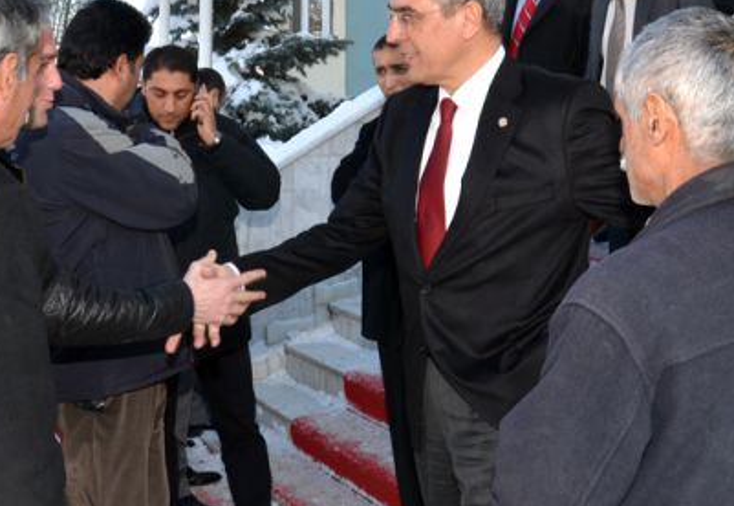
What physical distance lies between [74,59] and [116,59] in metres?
0.13

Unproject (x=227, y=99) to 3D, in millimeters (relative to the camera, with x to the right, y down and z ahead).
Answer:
(-1240, -1361, 11175)

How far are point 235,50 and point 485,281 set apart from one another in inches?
348

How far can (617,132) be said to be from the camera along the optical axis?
10.7ft

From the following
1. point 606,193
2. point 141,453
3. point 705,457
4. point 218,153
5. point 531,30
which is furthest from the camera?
point 531,30

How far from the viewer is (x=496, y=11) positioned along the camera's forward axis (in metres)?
3.30

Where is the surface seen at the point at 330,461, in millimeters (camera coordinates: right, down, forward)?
(-189, 1073, 6455)

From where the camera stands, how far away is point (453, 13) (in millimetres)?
3235

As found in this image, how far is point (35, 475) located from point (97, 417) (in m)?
1.64

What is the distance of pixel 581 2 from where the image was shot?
6.33 metres

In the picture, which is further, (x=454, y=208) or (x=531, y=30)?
(x=531, y=30)

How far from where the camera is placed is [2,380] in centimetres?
214

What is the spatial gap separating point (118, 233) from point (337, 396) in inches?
149

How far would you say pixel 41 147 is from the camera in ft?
11.8

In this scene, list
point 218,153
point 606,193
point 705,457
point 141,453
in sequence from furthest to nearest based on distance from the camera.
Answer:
point 218,153 > point 141,453 > point 606,193 > point 705,457

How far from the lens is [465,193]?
10.6 ft

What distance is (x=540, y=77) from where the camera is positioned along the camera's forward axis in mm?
3317

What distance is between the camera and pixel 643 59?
2.03 metres

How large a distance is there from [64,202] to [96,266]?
0.21 m

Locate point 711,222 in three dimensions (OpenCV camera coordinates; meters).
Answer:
(0.52, -0.05, 1.91)

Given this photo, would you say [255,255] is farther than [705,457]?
Yes

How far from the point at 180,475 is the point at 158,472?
202cm
